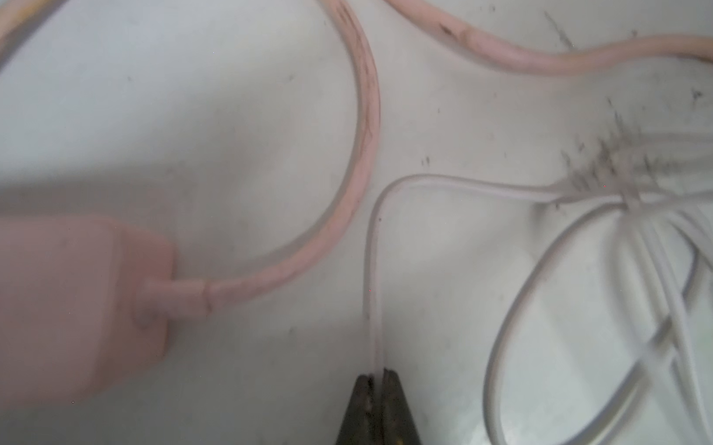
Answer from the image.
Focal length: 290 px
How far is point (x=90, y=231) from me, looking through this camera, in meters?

about 0.082 meters

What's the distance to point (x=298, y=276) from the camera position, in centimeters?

about 10.6 centimeters

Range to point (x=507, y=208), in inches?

about 4.3 inches

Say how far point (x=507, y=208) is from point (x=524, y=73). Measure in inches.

about 2.2 inches

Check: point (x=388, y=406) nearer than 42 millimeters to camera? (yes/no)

no

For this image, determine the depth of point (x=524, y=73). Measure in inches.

about 4.7 inches

